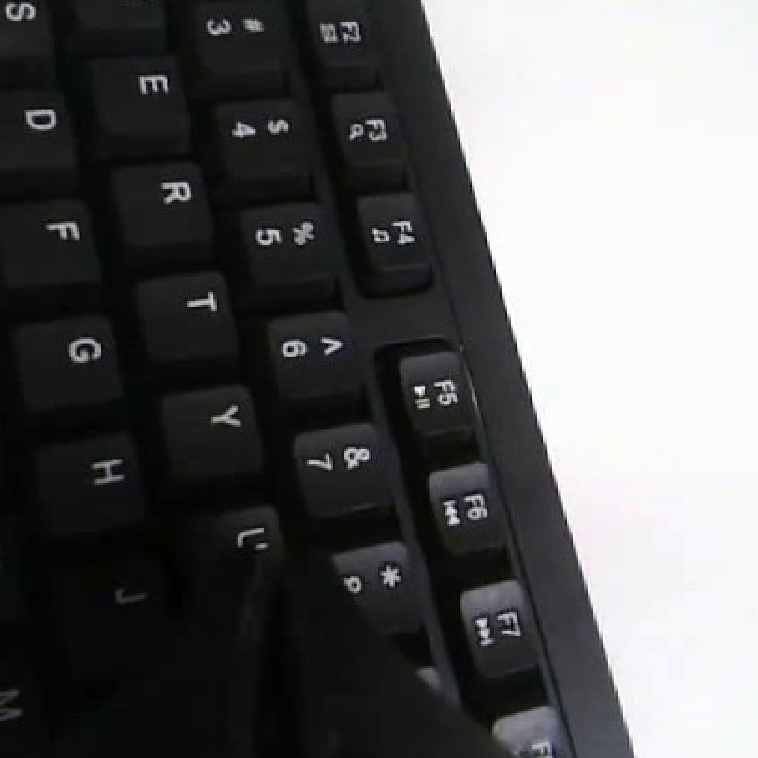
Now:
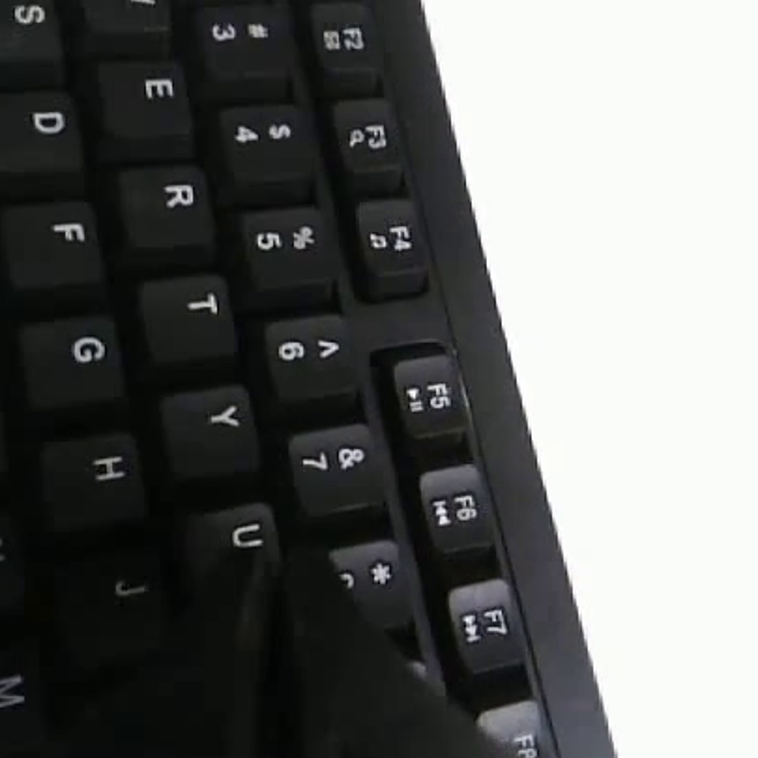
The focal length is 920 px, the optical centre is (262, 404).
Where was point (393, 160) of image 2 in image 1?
[395, 153]
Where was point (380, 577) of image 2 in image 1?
[390, 580]
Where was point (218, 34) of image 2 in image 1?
[212, 29]
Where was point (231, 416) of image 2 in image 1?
[232, 416]
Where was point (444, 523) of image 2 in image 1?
[454, 523]
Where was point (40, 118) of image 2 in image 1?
[32, 116]
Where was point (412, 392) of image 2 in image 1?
[419, 389]
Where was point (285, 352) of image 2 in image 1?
[287, 350]
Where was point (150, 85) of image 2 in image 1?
[145, 81]
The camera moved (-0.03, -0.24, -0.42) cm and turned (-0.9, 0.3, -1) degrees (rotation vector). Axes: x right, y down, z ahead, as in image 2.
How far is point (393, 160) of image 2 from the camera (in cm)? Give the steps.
Match in image 1: (395, 153)
Lens distortion: small
With the camera's turn undone = (395, 153) rotated by (0.9, -0.3, 1) degrees = (395, 140)
Disparity in y = 140 - 160 = -20 px
Pixels from centre = 140 - 404 = -264 px
Depth = (focal length * move down - pixels from centre * move ahead) / disparity = (920 * (-0.24) - (-264) * (-0.42)) / (-20) = (-220.8 - 110.88) / (-20) = -331.68 / (-20) = 16.6 cm
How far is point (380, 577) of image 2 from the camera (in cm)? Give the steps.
Match in image 1: (390, 580)
Lens distortion: small
With the camera's turn undone = (390, 580) rotated by (0.9, -0.3, 1) degrees = (382, 567)
Disparity in y = 567 - 577 = -10 px
Pixels from centre = 567 - 404 = 163 px
Depth = (focal length * move down - pixels from centre * move ahead) / disparity = (920 * (-0.24) - 163 * (-0.42)) / (-10) = (-220.8 - (-68.46)) / (-10) = -152.34 / (-10) = 15.2 cm
